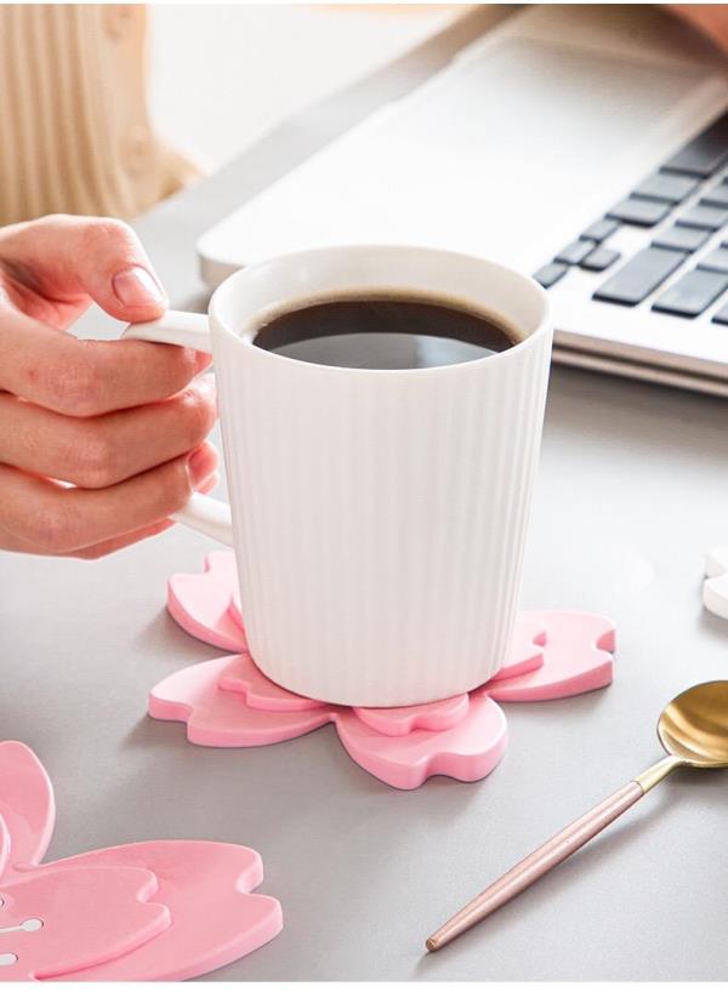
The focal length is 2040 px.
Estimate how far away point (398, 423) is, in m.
0.47
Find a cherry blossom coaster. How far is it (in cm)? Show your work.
Position in the image: (371, 730)
Edges: (160, 683), (608, 683)
Size in pixels = 608 - 160 = 448 px
Actual size ≈ 11.5 cm
Depth = focal length * actual size / size in pixels = 2040 * 11.5 / 448 = 52.4 cm
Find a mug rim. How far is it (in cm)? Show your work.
Position in the image: (377, 249)
Edges: (210, 302), (550, 312)
Size in pixels = sqrt((550 - 210)^2 + (312 - 302)^2) = 340 px
Actual size ≈ 8.4 cm
Depth = focal length * actual size / size in pixels = 2040 * 8.4 / 340 = 50.4 cm
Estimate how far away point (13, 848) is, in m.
0.48
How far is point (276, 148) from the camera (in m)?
0.86
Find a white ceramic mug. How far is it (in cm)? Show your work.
Position in the image: (374, 479)
Edges: (359, 246), (392, 705)
Size in pixels = sqrt((392 - 359)^2 + (705 - 246)^2) = 460 px
Actual size ≈ 11.2 cm
Depth = focal length * actual size / size in pixels = 2040 * 11.2 / 460 = 49.7 cm
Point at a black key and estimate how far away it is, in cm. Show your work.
Position in the image: (640, 277)
Edges: (595, 298), (681, 252)
Size in pixels = sqrt((681 - 595)^2 + (298 - 252)^2) = 98 px
Actual size ≈ 3.3 cm
Depth = focal length * actual size / size in pixels = 2040 * 3.3 / 98 = 68.7 cm
